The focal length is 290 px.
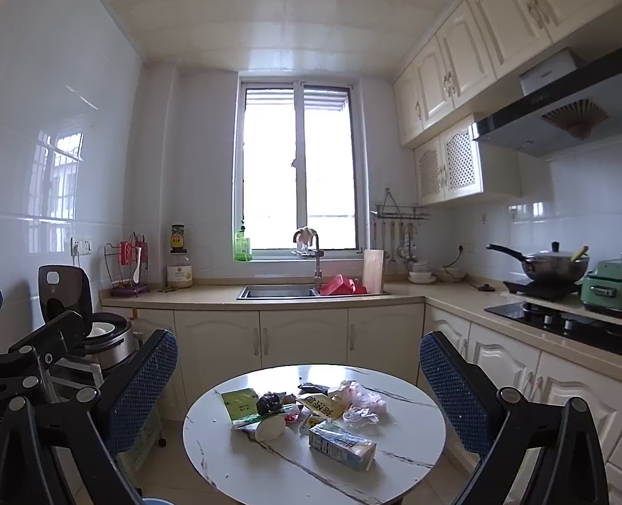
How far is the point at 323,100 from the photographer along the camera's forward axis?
6.940 ft

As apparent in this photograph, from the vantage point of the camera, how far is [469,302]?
4.123ft

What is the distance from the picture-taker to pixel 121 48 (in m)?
1.24

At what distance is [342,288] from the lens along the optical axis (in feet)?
5.33

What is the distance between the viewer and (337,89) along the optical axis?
83.60 inches

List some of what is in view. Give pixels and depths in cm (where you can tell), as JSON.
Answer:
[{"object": "crumpled clear bag", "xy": [363, 406]}, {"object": "yellow wrapper", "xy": [322, 406], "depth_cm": 59.5}, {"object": "round white marble table", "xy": [299, 474], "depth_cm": 38.6}, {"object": "white wad", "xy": [269, 427], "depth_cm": 49.0}, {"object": "drink carton", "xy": [342, 445], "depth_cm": 42.9}, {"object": "green packet", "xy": [240, 404], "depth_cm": 57.3}]

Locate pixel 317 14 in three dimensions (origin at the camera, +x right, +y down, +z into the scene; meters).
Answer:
(0.064, -1.493, 1.362)

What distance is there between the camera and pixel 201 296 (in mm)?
1504

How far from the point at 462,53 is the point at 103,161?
2.09m

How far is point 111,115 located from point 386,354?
7.021 ft

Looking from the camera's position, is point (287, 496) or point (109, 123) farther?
point (109, 123)

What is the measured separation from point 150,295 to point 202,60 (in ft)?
5.71

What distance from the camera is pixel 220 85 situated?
189.1cm

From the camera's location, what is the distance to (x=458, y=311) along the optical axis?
1.16m

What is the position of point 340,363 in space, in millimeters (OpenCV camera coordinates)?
(158, 573, 1417)

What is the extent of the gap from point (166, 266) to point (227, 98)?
131.7cm

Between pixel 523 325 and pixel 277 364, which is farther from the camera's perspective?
pixel 277 364

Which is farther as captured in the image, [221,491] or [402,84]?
[402,84]
